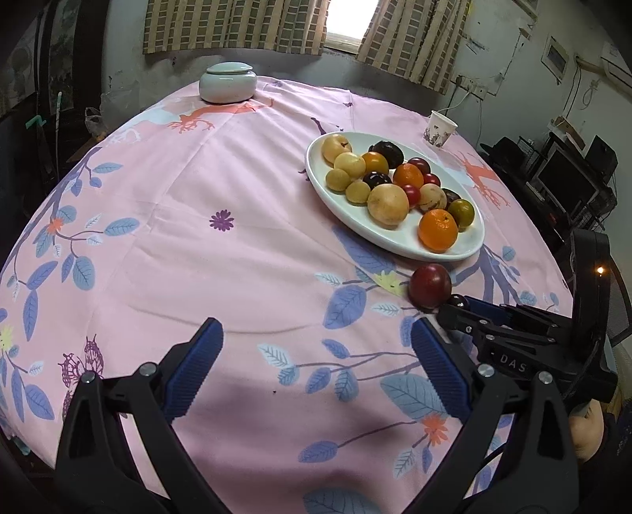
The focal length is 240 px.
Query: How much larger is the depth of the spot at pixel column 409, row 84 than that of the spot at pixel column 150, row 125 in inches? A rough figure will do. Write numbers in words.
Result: twenty-five inches
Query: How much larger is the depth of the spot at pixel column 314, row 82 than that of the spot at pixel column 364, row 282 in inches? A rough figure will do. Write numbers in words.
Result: thirty inches
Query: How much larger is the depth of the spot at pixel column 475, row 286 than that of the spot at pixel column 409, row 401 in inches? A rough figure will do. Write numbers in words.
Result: four inches
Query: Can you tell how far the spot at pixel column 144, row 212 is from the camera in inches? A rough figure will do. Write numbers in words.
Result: eight inches
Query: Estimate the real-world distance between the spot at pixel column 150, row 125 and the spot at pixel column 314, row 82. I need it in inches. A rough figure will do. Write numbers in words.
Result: thirty-seven inches
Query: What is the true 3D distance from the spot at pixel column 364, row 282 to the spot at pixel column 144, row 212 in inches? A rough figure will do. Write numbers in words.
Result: nine inches
